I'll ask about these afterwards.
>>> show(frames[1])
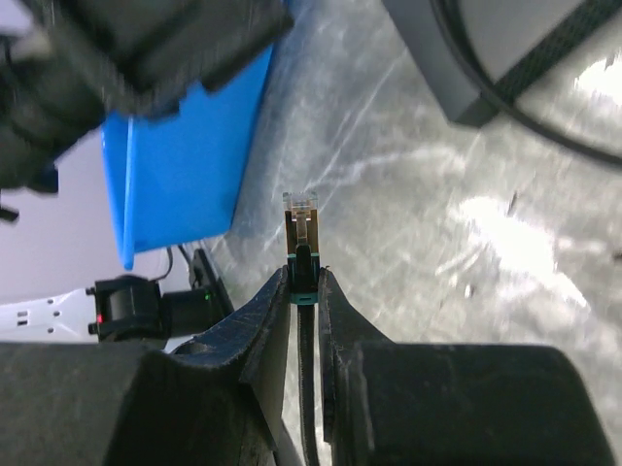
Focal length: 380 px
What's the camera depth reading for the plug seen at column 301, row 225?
Approximately 13.4 cm
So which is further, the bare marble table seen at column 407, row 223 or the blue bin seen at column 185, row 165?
The blue bin
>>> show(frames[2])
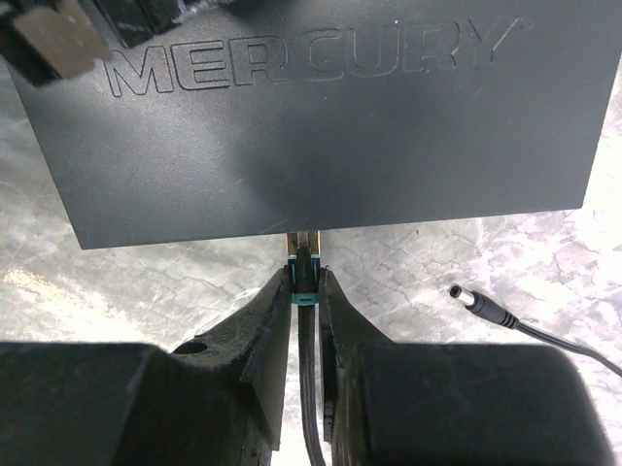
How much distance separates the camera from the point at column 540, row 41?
Approximately 10.0 cm
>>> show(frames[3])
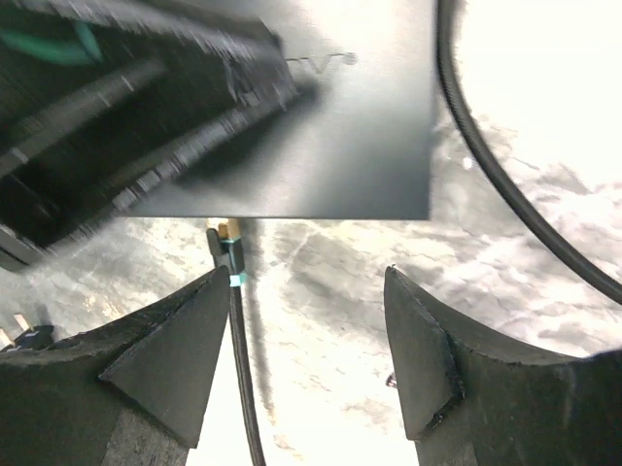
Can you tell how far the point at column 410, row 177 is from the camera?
Approximately 13.1 cm
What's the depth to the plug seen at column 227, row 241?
Approximately 16.3 cm
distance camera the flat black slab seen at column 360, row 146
Approximately 13.2 cm
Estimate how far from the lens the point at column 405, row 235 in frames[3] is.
Approximately 15.9 cm
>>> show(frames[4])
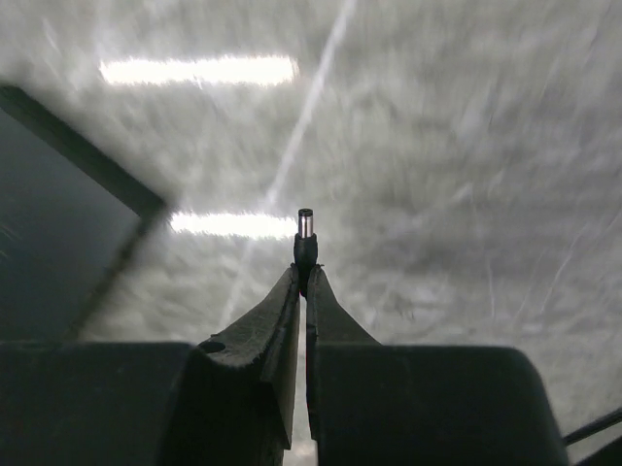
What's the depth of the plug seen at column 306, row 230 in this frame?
Approximately 13.7 cm
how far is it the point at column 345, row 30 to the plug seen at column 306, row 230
Approximately 9.2 cm
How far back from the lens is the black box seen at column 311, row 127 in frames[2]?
Approximately 10.9 cm
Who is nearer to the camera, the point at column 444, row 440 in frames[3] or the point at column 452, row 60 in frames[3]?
The point at column 444, row 440 in frames[3]
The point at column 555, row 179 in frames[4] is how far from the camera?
Approximately 17.1 cm
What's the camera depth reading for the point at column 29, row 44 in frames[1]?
Approximately 19.7 cm
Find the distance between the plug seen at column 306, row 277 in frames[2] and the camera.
Approximately 14.0 cm
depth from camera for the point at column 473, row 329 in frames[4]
Approximately 19.8 cm
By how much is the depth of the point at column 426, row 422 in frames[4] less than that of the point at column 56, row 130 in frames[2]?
7.6 cm
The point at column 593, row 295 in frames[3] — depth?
Approximately 14.6 cm
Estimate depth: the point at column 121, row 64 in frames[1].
Approximately 16.8 cm
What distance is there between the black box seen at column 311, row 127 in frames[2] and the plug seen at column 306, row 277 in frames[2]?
Approximately 5.6 cm
